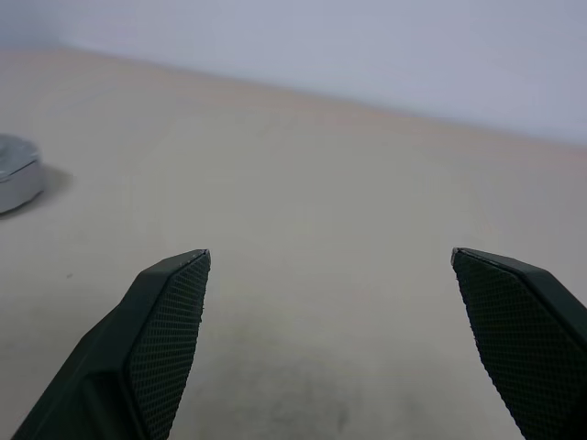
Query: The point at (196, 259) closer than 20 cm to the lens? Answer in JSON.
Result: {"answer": true}
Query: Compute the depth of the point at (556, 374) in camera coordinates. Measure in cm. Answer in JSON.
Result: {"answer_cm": 6}
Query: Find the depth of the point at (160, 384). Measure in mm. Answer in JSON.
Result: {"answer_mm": 69}
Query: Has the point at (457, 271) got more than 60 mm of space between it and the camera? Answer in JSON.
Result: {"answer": true}
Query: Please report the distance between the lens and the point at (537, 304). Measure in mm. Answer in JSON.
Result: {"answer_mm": 70}
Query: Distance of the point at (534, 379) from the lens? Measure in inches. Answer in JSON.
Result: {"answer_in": 3}
